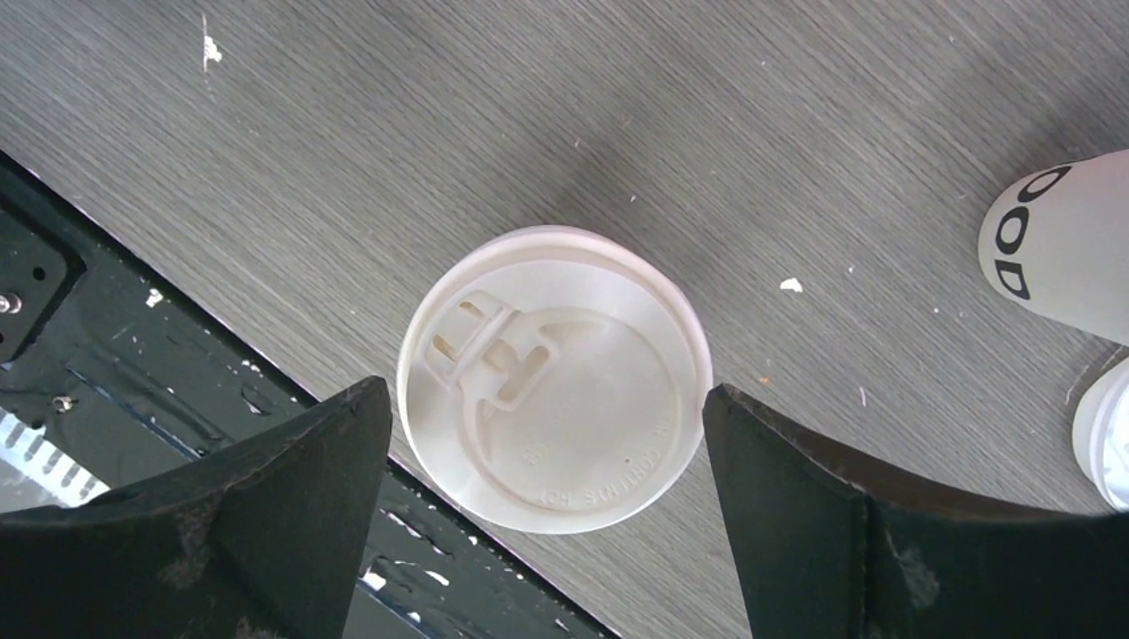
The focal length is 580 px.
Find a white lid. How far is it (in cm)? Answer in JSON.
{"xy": [554, 373], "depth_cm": 15.5}
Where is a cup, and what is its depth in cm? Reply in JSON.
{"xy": [1056, 222], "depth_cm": 20.9}
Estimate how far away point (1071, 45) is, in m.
0.24
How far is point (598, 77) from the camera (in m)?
0.25
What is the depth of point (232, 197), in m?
0.27
